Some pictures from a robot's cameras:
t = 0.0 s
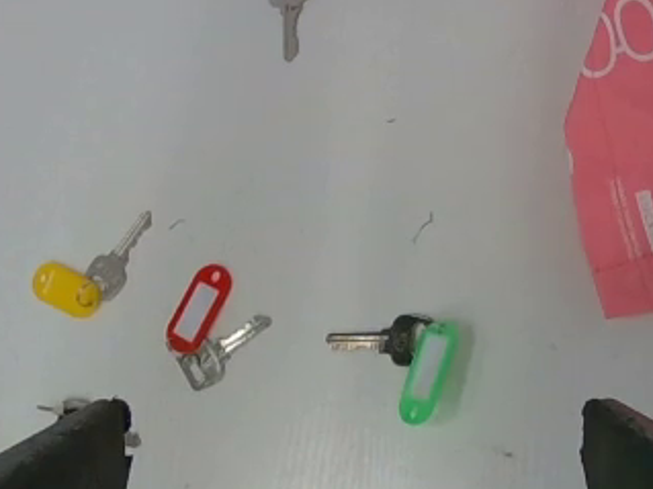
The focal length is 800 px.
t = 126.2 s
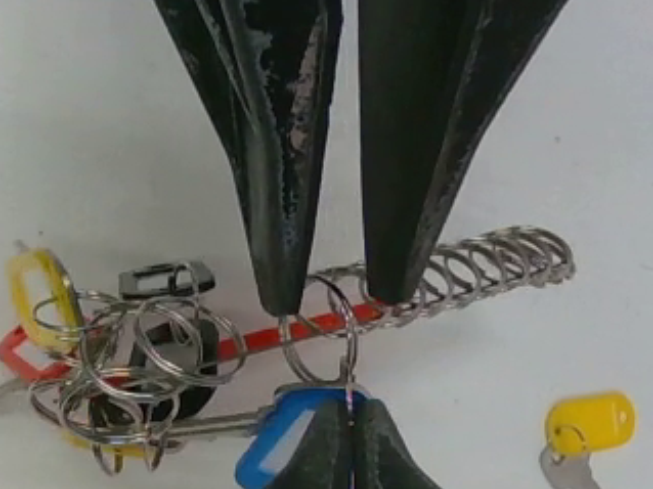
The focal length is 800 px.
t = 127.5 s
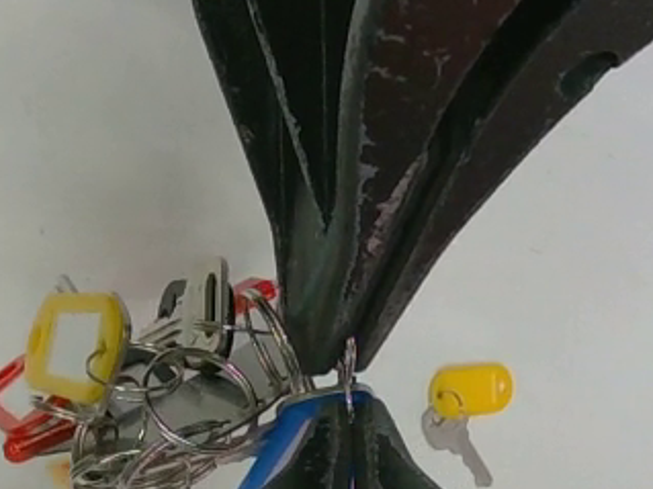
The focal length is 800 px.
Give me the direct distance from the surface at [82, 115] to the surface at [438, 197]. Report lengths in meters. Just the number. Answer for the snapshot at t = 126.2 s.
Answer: 0.147
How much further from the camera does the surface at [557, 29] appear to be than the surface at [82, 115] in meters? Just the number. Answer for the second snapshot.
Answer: 0.090
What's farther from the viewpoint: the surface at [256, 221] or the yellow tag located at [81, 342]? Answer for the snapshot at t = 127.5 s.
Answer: surface at [256, 221]
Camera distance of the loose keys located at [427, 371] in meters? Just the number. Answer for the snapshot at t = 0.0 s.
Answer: 0.347
